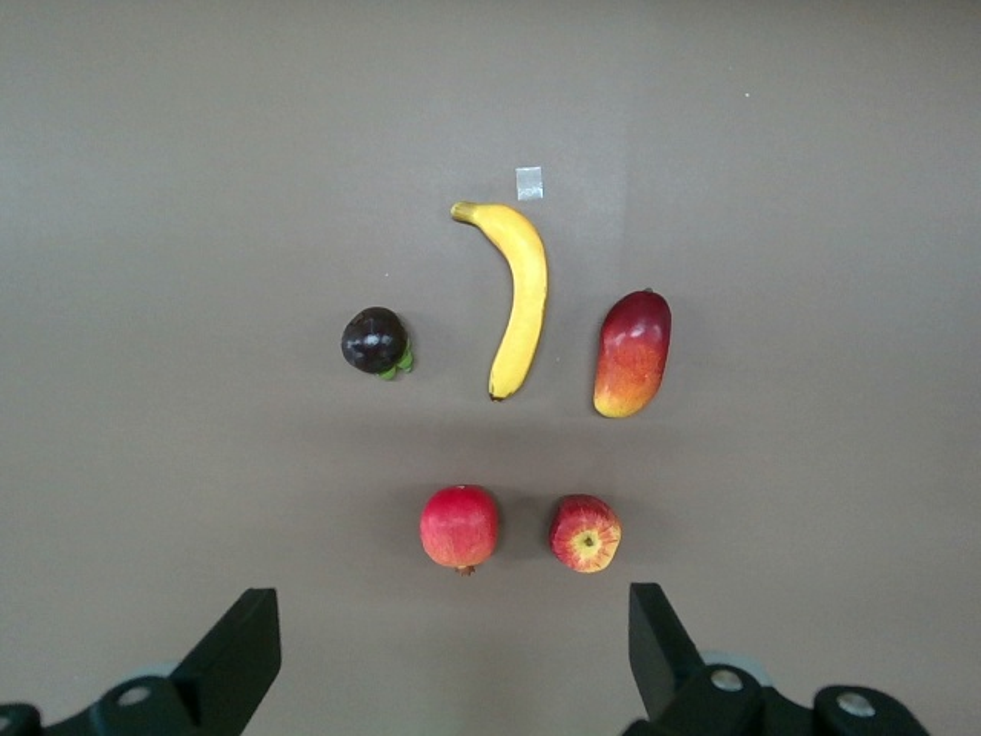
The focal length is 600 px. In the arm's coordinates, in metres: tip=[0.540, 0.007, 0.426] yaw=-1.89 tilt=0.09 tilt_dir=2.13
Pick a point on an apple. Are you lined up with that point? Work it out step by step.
Apple: at (584, 535)
Spot straight below the gripper: (507, 374)
Offset right in the picture ≈ 0.071 m
Offset up in the picture ≈ -0.150 m
Picture right, in the arm's axes = (cos(yaw), sin(yaw)) = (cos(-1.89), sin(-1.89)) = (-0.314, -0.949)
Picture up, in the arm's axes = (-sin(yaw), cos(yaw)) = (0.949, -0.314)
Move = offset right × picture right + offset up × picture up = 0.071 × (-0.314, -0.949) + (-0.150) × (0.949, -0.314) = (-0.165, -0.020) m
Target = tip + move = (0.540, 0.007) + (-0.165, -0.020) = (0.375, -0.013) m
Length of the move = √((-0.165)² + (-0.020)²) = 0.166 m
Lined up (within 0.02 m)? 0.166 ≥ 0.02, so no
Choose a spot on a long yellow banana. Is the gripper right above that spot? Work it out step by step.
Long yellow banana: at (501, 223)
Spot straight below the gripper: (507, 374)
Offset right in the picture ≈ -0.004 m
Offset up in the picture ≈ 0.140 m
Picture right, in the arm's axes = (cos(yaw), sin(yaw)) = (cos(-1.89), sin(-1.89)) = (-0.314, -0.949)
Picture up, in the arm's axes = (-sin(yaw), cos(yaw)) = (0.949, -0.314)
Move = offset right × picture right + offset up × picture up = -0.004 × (-0.314, -0.949) + 0.140 × (0.949, -0.314) = (0.134, -0.040) m
Target = tip + move = (0.540, 0.007) + (0.134, -0.040) = (0.674, -0.033) m
Length of the move = √(0.134² + (-0.040)²) = 0.140 m
Lined up (within 0.02 m)? 0.140 ≥ 0.02, so no
